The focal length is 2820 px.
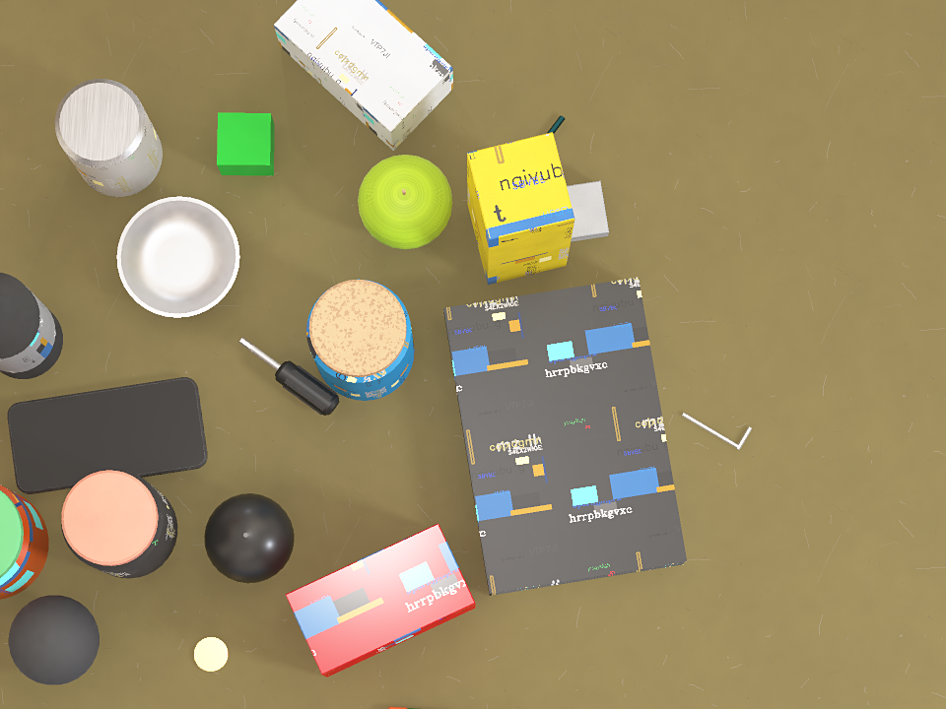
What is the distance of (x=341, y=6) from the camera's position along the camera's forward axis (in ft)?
6.948

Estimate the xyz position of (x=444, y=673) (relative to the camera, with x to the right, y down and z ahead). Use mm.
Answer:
(-21, 239, 2120)

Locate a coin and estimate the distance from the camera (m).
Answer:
(211,654), 2.120 m

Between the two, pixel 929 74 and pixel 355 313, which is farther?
pixel 929 74

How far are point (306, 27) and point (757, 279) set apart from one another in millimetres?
393

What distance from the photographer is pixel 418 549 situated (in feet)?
6.742

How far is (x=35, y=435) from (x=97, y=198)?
0.621 ft

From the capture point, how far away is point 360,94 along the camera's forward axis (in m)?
2.109

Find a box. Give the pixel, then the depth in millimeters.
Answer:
(367, 62), 2112 millimeters

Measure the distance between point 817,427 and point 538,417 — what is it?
0.705 ft

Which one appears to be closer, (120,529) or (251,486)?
(120,529)

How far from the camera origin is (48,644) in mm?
2057

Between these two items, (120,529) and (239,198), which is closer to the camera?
(120,529)

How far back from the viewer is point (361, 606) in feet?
6.724

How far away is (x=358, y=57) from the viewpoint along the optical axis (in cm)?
211.3

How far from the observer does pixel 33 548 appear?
2.057 m

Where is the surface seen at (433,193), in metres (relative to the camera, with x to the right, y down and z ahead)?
(-0.030, -0.120, 2.108)

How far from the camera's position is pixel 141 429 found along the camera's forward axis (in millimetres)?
2137

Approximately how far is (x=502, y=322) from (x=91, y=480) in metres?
0.334
